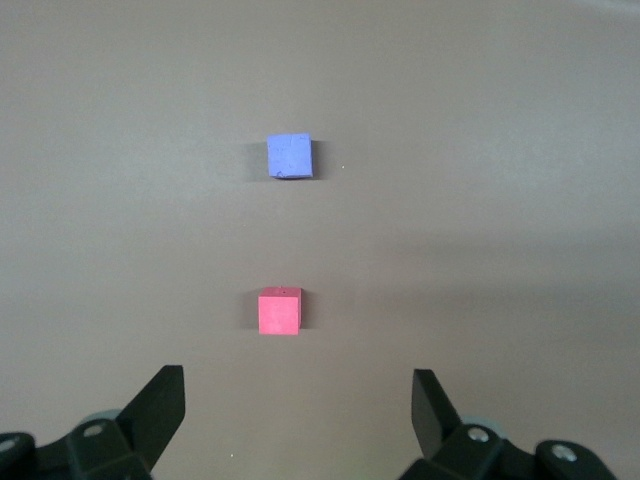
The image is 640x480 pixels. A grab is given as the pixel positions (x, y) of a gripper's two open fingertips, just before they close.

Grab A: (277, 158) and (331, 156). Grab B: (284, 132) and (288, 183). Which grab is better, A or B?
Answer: B

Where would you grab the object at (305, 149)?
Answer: [[265, 157], [318, 157]]

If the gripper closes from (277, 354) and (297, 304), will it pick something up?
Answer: No

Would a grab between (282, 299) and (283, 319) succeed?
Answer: No

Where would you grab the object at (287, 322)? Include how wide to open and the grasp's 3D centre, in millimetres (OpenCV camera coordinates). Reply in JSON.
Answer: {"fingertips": [[256, 309], [305, 308]], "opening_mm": 78, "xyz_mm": [-67, 102, 613]}

